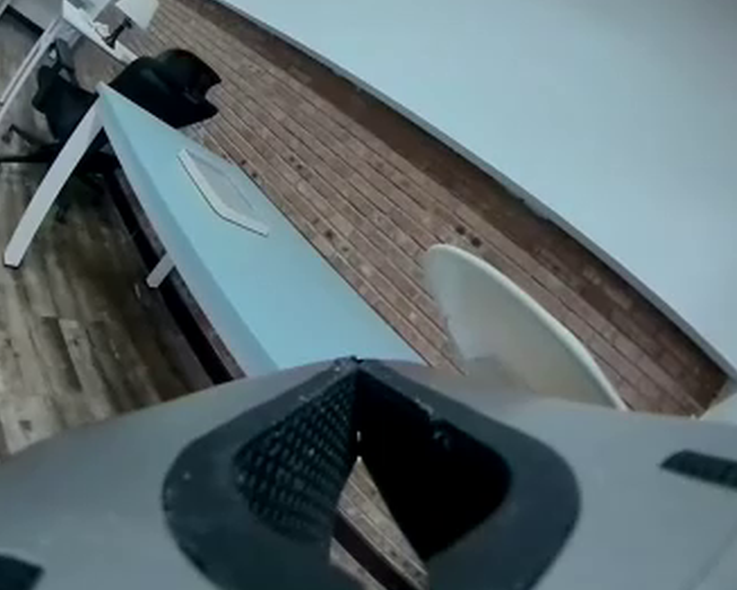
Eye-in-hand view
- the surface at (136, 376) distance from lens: 1.2 meters
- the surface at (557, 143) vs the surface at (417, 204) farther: the surface at (417, 204)
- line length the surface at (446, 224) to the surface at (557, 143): 0.5 meters
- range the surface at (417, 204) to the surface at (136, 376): 1.3 meters
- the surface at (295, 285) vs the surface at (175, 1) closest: the surface at (295, 285)
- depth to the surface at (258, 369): 0.5 meters
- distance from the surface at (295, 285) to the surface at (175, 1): 3.0 meters
